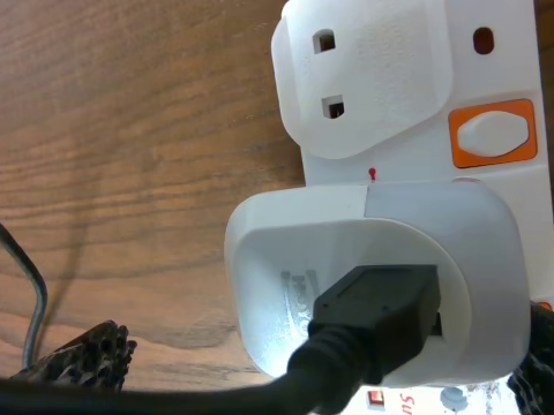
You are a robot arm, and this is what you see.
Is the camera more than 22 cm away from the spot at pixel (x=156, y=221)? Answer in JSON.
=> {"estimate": false}
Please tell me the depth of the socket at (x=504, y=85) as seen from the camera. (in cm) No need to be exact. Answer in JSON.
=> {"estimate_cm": 9}
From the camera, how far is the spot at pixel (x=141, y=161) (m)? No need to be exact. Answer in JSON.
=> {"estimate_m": 0.17}
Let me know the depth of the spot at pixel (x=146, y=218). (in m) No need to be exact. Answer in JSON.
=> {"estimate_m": 0.18}
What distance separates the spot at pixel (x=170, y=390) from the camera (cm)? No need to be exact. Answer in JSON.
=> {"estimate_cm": 19}
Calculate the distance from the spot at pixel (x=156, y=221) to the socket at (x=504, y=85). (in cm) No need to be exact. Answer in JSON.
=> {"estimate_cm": 15}
